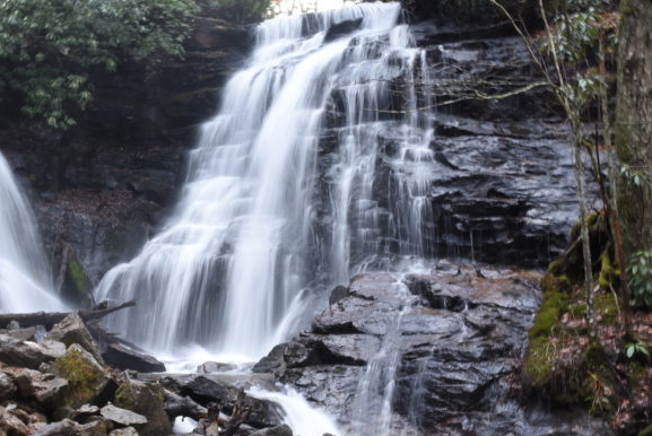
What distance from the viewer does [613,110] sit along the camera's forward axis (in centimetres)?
1452

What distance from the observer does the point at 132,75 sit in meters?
18.4

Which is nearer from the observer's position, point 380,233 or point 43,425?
point 43,425

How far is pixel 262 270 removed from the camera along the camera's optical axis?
14.3m

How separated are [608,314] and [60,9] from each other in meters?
12.9

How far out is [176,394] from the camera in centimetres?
824

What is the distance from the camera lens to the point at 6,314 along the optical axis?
9.69 meters

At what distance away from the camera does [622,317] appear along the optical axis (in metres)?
9.31

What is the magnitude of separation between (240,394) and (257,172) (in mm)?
8902

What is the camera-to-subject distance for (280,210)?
15.7 m

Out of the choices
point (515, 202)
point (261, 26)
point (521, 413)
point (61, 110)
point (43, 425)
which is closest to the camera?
point (43, 425)

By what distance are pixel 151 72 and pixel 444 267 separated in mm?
9587

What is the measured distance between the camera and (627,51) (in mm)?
10128

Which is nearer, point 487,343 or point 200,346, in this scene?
point 487,343

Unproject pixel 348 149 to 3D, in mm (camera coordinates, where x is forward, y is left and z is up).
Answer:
(15469, -428, 1352)

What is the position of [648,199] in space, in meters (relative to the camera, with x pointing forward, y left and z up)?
(9.56, -3.79, 0.22)

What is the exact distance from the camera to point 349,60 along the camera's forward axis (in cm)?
1726

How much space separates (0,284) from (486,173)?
8617 mm

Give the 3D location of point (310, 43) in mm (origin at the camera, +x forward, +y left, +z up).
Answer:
(19066, 409, 4271)

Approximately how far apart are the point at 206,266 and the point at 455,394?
6771mm

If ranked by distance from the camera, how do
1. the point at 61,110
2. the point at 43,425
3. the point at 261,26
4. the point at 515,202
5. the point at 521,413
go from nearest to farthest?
the point at 43,425, the point at 521,413, the point at 515,202, the point at 61,110, the point at 261,26

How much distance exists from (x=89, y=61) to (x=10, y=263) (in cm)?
529

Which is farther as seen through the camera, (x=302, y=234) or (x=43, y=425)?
(x=302, y=234)
